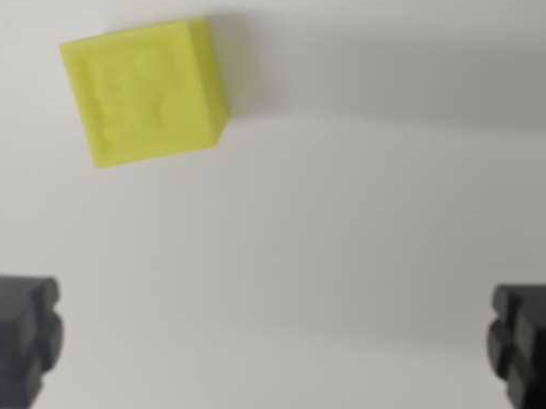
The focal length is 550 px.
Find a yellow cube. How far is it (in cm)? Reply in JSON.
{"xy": [145, 83], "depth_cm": 23.2}
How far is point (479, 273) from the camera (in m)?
0.305
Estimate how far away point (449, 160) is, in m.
0.288
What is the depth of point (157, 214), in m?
0.300
